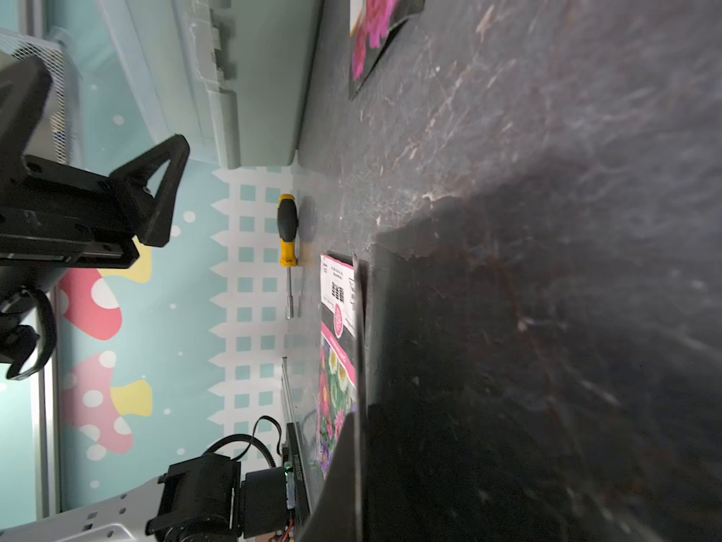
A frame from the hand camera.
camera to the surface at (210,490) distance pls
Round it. Approximately 34 cm.
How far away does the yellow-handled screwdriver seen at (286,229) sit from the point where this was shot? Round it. Approximately 47 cm.
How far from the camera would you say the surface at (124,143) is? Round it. Approximately 55 cm.
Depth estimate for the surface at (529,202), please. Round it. Approximately 7 cm.
